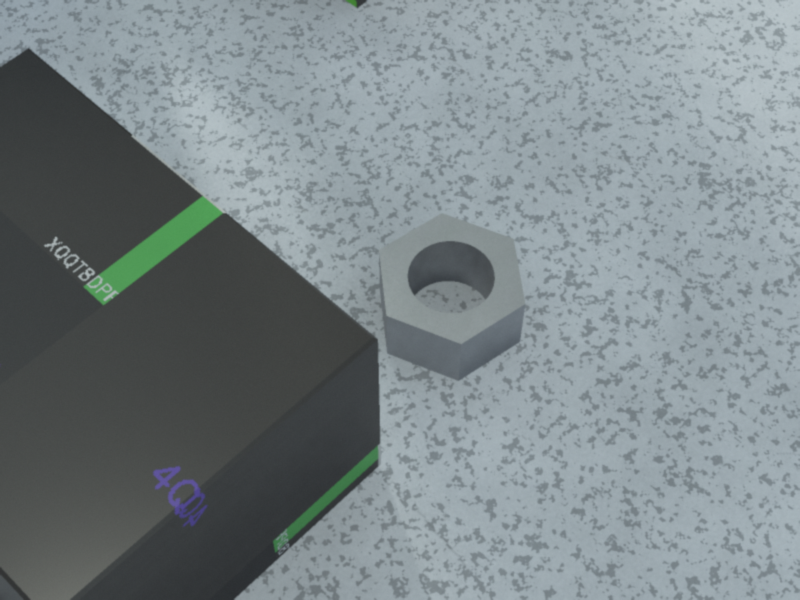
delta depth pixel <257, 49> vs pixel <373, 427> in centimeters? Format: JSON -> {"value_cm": 8.9}
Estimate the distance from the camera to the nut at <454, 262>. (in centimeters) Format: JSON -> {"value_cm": 33.8}
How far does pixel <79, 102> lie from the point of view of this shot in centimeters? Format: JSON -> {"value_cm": 30.3}
